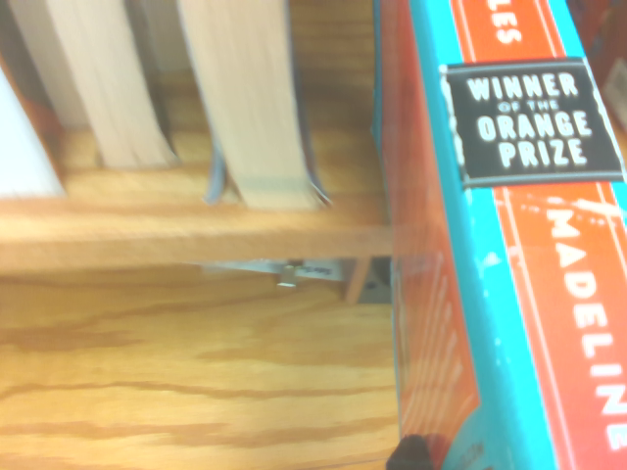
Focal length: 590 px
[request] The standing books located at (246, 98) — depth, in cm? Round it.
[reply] The standing books located at (246, 98) sits about 18 cm away.
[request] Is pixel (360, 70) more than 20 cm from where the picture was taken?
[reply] Yes.
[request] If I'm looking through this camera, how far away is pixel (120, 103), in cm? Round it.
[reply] It's 20 cm away.
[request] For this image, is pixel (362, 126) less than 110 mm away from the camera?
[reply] No.
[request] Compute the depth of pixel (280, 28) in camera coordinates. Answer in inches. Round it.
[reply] Estimated at 7 in.
